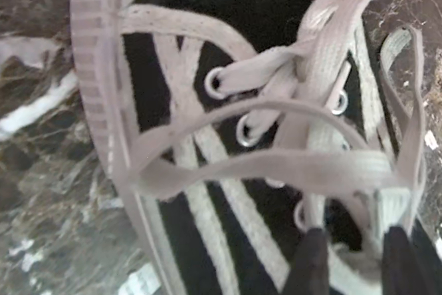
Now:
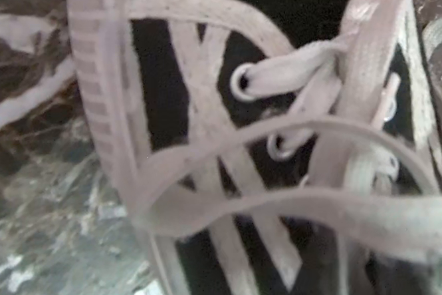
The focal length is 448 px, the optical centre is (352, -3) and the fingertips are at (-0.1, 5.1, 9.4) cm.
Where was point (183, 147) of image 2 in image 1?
[165, 126]
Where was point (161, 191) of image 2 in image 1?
[148, 161]
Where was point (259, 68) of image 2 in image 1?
[228, 70]
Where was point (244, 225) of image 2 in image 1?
[216, 195]
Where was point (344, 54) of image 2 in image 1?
[301, 58]
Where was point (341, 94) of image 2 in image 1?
[298, 89]
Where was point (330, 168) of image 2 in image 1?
[287, 144]
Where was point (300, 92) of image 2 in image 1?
[262, 88]
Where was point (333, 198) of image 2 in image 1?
[282, 155]
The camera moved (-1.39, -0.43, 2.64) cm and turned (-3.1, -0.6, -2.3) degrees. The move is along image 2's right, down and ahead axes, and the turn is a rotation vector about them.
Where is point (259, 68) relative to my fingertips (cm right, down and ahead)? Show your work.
Same point in image 1: (228, 70)
Lens distortion: small
Without the rotation = (228, 70) rotated by (3.1, 0.6, 2.3) degrees = (232, 40)
Disparity in y = 40 - 68 = -28 px
Pixels from centre = 40 - (-3) = 43 px
Depth = (focal length * move down - pixels from centre * move ahead) / disparity = (448 * (-0.43) - 43 * 2.64) / (-28) = (-192.64 - 113.52) / (-28) = -306.16 / (-28) = 10.9 cm
Right of the camera = (x - centre x) * depth / focal length = (259 - 352) * 10.9 / 448 = -2.3 cm
Down from the camera = (y - centre y) * depth / focal length = (68 - (-3)) * 10.9 / 448 = 1.7 cm
Offset = (right, down, depth) - fingertips = (-2.3, 1.7, 10.9) - (-0.1, 5.1, 9.4) = (-2.2, -3.4, 1.5) cm
Between the fingers? no
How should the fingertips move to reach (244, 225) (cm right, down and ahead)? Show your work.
Same point in image 1: (216, 195)
Lens distortion: small
Without the rotation = (216, 195) rotated by (3.1, 0.6, 2.3) degrees = (217, 161)
Disparity in y = 161 - 225 = -64 px
Pixels from centre = 161 - (-3) = 164 px
Depth = (focal length * move down - pixels from centre * move ahead) / disparity = (448 * (-0.43) - 164 * 2.64) / (-64) = (-192.64 - 432.96) / (-64) = -625.6 / (-64) = 9.8 cm
Right of the camera: about -2.4 cm
Down from the camera: about 4.7 cm
Offset = (right, down, depth) - fingertips = (-2.4, 4.7, 9.8) - (-0.1, 5.1, 9.4) = (-2.3, -0.4, 0.4) cm
Between the fingers? maybe
